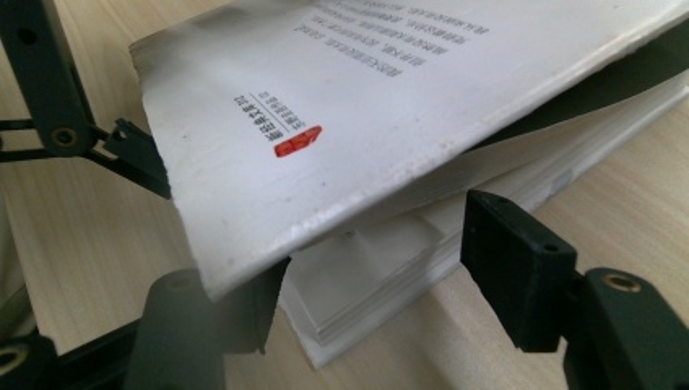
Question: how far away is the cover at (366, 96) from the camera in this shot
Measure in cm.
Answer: From where the picture was taken, the cover at (366, 96) is about 7.8 cm away.

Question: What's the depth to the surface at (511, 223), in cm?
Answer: The z-distance from the camera to the surface at (511, 223) is 7.5 cm.

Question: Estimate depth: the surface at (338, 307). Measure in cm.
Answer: Seen from the camera, the surface at (338, 307) lies at a depth of 11.6 cm.

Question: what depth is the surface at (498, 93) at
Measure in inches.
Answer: Measured from the camera, the surface at (498, 93) is 2.7 in away.

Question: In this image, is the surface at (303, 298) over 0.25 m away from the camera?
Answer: No.

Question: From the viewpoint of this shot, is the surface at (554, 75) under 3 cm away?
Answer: No.

